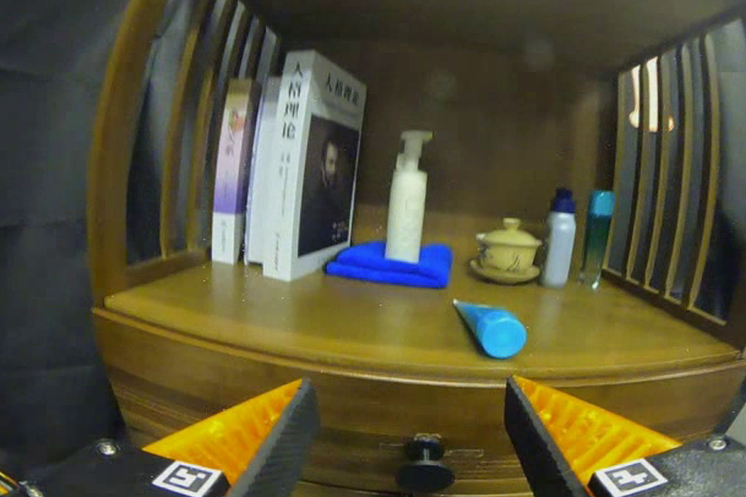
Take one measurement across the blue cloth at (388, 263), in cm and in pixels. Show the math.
Physical size ≈ 13.6 cm
Edge pixels: (331, 261), (451, 266)
Size in the image = √((451 - 331)² + (266 - 261)²) = 120 px
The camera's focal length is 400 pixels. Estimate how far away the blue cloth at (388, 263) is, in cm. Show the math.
Distance from the camera = focal length × physical size / size in the image = 400 × 13.6 / 120 = 45.3 cm
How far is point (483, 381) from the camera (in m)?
0.228
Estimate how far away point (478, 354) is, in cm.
25.9
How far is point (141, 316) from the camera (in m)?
0.239
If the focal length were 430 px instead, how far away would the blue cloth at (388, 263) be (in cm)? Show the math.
Distance from the camera = focal length × physical size / size in the image = 430 × 13.6 / 120 = 48.7 cm
